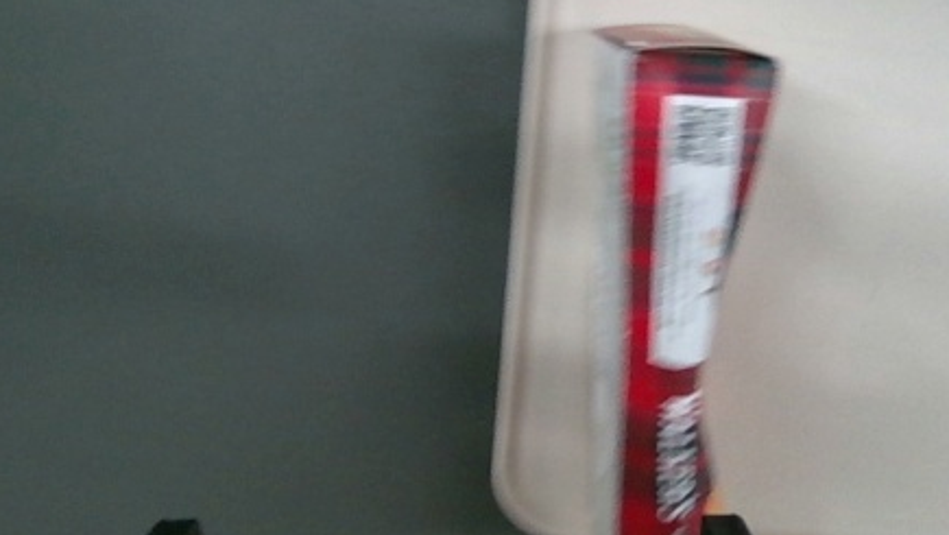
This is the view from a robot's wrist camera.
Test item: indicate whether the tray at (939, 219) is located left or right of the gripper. right
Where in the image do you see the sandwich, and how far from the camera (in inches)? The camera can't see the sandwich from here.
